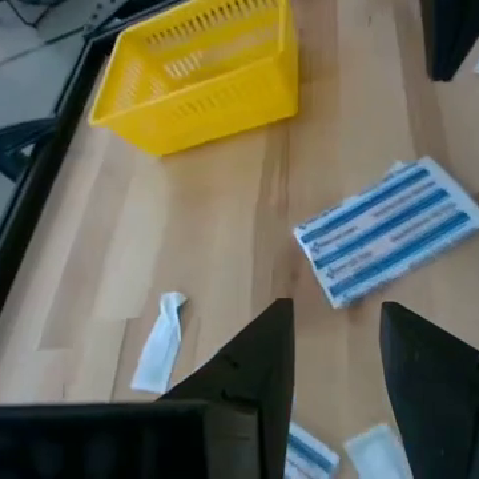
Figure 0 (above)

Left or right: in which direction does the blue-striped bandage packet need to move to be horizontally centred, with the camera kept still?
Left.
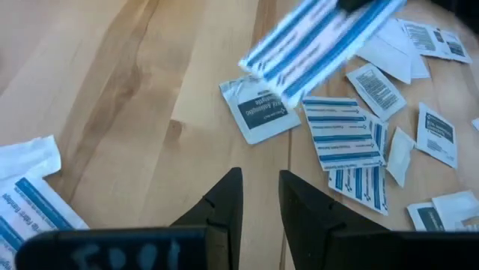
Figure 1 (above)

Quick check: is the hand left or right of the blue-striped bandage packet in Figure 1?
Left.
